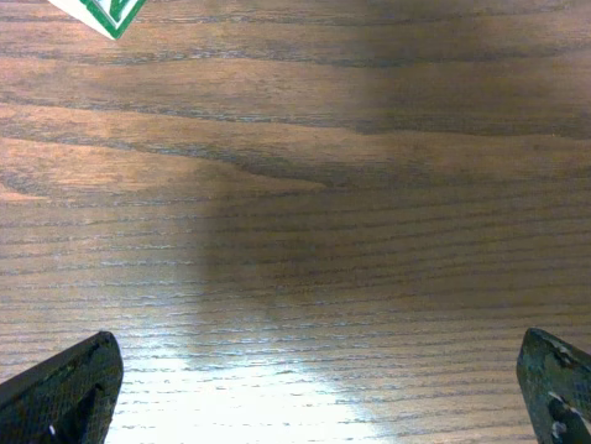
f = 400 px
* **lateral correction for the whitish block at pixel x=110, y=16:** Left.
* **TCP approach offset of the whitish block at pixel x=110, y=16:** 0.092 m.
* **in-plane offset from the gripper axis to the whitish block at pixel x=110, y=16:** 0.074 m left, 0.078 m up.
